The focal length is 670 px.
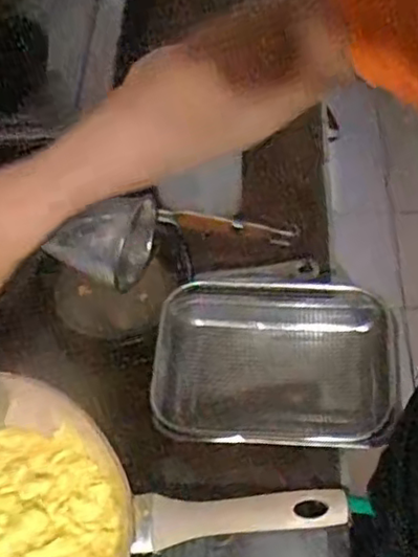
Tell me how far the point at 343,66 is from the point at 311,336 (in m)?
0.49

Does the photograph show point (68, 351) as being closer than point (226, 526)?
No

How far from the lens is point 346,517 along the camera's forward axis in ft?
1.83

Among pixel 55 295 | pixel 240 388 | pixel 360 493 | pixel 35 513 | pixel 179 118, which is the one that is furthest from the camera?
pixel 55 295

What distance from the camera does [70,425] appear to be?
683 mm

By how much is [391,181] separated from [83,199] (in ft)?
4.61

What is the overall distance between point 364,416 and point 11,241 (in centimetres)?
52.5

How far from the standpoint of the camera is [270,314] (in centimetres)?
90.4

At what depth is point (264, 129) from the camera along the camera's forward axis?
0.49 metres

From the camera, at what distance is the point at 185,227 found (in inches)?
38.51

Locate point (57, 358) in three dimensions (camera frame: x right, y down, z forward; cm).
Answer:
(-20.1, 10.9, 91.3)

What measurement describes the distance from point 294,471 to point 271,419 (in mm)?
73

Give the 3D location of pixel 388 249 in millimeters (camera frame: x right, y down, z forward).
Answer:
(485, -77, 1798)

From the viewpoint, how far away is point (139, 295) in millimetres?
953

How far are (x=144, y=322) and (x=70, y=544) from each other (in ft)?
1.22

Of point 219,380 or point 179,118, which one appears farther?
point 219,380

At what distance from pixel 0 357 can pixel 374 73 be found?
0.67 meters

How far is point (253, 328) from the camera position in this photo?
2.987 feet

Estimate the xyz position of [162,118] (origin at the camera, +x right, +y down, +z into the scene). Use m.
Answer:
(-0.029, -0.103, 0.464)

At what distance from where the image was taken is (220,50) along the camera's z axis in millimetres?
458

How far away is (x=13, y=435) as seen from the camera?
0.70m

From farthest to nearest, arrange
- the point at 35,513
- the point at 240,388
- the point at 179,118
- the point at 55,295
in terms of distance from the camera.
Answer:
1. the point at 55,295
2. the point at 240,388
3. the point at 35,513
4. the point at 179,118

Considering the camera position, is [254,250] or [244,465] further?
[254,250]
